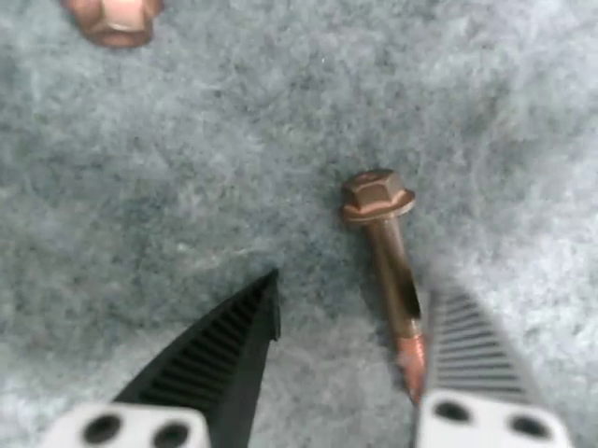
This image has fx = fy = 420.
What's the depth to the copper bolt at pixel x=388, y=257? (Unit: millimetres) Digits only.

120

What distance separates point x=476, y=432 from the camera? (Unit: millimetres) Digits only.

66

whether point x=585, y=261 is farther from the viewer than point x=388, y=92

Yep.

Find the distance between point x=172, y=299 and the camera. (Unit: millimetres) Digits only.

116

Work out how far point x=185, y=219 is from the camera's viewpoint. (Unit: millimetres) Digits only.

113

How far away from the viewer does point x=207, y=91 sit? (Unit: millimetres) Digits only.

109

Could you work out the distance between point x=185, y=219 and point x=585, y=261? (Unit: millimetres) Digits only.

128

